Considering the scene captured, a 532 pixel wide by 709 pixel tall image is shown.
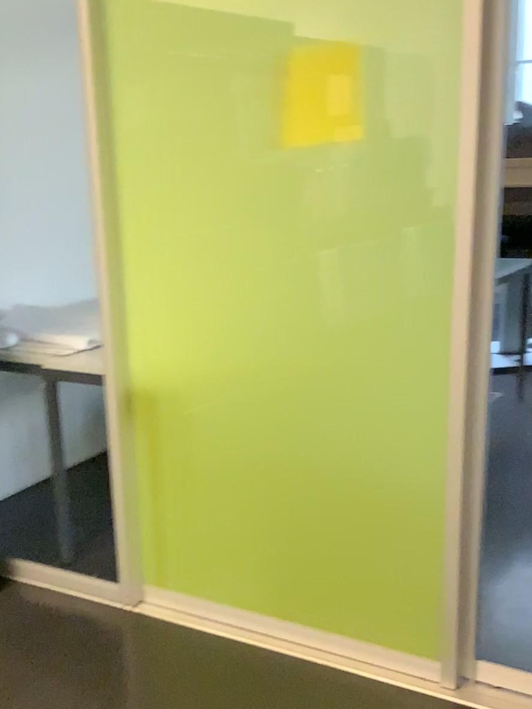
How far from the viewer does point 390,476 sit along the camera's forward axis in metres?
2.41

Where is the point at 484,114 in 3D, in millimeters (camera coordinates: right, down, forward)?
(481, -527, 2174)

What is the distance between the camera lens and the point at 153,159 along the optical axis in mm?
2557

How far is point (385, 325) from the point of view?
7.69ft

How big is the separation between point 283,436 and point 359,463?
22 centimetres

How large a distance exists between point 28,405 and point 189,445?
1444mm

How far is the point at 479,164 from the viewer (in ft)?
7.21

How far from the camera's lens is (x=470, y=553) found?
2351 millimetres

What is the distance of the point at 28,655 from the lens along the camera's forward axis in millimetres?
2654

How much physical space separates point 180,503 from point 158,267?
2.27ft

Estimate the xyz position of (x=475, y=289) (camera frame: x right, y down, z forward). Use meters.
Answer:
(0.48, -0.15, 2.25)

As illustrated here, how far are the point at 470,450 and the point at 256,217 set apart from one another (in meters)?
0.79

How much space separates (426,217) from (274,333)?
501 millimetres

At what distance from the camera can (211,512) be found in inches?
107

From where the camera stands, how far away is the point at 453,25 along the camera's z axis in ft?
7.01

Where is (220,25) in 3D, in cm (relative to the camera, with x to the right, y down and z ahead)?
(-11, -81, 239)

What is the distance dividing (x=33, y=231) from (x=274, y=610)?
1.96m

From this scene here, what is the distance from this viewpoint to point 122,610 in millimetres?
2896
